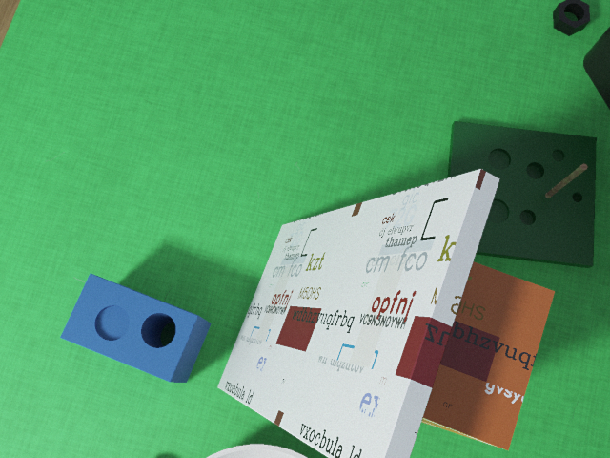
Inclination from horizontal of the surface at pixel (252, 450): 68°
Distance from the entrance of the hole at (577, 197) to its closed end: 0.8 cm
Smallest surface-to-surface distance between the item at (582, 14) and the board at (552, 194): 9.3 cm
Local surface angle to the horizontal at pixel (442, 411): 0°
